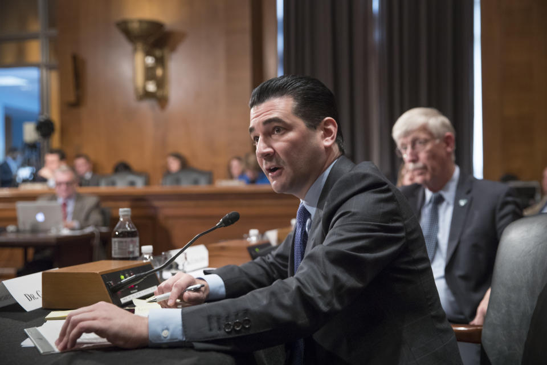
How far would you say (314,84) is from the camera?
4.86 ft

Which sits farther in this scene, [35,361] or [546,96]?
[546,96]

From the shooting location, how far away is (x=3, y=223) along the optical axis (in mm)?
5645

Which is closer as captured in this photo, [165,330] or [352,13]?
[165,330]

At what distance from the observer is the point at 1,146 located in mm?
11312

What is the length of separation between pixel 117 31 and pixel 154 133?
6.13ft

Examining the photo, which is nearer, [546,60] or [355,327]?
[355,327]

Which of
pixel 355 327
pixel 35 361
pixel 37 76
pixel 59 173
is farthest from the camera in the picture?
pixel 37 76

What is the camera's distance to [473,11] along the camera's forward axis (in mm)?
7605

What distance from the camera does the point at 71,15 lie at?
9172 mm

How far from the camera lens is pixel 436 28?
7.51 m

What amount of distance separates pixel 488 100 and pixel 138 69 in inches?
209

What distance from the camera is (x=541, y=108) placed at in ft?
24.6

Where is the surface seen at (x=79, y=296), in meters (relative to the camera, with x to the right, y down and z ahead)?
(-0.54, 0.32, 1.47)

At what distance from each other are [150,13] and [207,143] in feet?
7.82

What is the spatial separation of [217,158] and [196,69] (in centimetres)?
147

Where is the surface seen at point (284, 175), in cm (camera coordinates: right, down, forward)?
(3, -2, 147)

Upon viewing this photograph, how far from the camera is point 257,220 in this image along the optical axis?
4.91 m

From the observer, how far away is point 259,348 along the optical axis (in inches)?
43.5

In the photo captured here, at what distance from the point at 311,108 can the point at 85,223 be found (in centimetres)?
418

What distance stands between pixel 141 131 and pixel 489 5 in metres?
5.68

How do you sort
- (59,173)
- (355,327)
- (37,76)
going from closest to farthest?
(355,327) → (59,173) → (37,76)

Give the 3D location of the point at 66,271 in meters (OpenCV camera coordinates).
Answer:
(-0.58, 0.25, 1.50)
